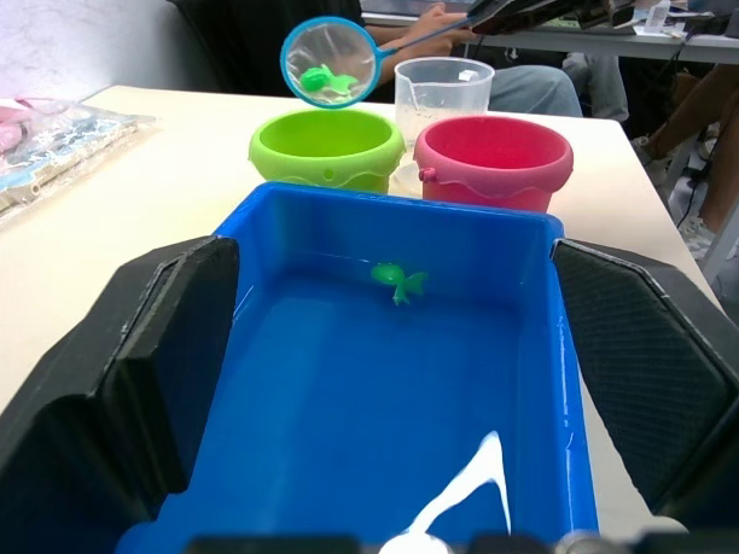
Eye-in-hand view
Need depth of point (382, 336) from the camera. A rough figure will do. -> 30 cm.
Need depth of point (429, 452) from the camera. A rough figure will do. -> 23 cm.
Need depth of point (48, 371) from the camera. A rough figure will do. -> 6 cm.
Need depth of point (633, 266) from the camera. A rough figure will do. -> 7 cm.
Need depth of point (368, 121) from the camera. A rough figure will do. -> 38 cm.
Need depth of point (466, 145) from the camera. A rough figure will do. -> 39 cm.
